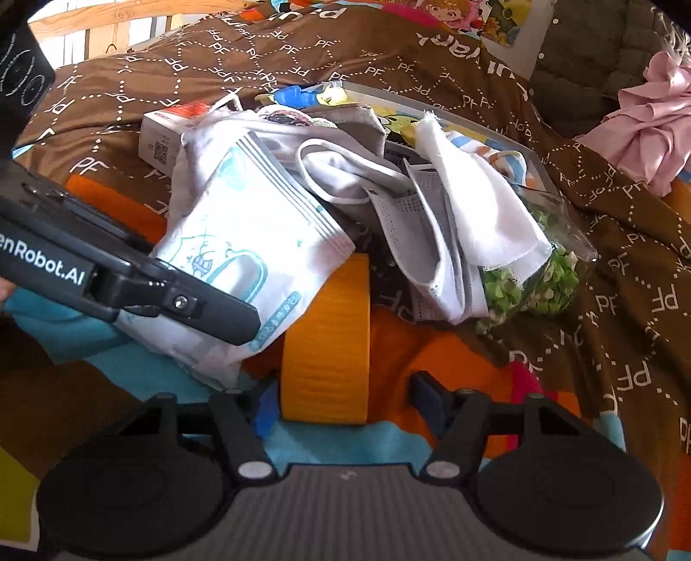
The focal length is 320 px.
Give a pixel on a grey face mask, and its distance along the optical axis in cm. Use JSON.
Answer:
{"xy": [415, 225], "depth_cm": 15.8}

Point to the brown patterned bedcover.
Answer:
[626, 242]

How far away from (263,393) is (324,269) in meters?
0.064

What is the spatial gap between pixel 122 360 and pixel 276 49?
0.623 meters

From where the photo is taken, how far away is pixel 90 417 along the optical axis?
0.087m

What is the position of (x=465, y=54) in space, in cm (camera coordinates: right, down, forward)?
(26.0, -55.1, 52.4)

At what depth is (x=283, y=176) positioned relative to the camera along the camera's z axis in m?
0.134

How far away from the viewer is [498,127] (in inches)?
19.03

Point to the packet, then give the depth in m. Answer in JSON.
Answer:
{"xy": [242, 242], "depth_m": 0.130}

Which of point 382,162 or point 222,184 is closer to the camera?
point 222,184

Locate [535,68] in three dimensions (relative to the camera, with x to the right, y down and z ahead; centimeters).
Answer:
(53.4, -66.6, 61.9)

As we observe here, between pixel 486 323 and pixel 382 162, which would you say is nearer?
pixel 382 162

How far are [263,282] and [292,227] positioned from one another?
0.091ft

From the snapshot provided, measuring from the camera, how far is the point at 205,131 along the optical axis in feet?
0.503

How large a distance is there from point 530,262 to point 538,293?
0.207 ft

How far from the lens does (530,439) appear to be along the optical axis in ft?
0.197

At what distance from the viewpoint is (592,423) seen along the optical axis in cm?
14.4

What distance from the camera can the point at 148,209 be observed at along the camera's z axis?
7.14 inches

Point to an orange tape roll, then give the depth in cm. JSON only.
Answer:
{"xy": [328, 337], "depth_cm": 14.4}

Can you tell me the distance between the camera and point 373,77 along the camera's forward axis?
504 millimetres

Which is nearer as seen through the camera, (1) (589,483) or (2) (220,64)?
(1) (589,483)
